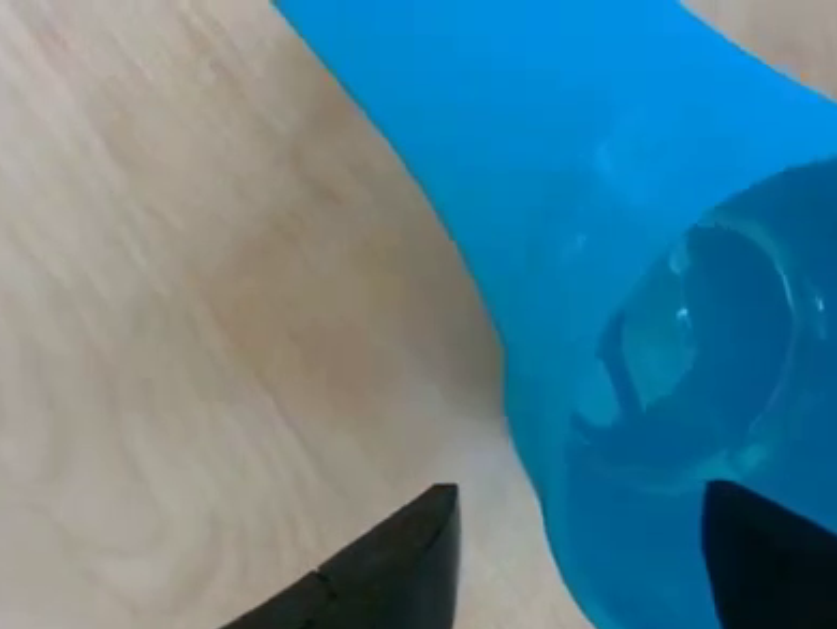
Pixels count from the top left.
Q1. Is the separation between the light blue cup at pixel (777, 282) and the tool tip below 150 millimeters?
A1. yes

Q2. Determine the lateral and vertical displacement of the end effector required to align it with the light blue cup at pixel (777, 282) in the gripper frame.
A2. 43 millimeters to the right, 27 millimeters up

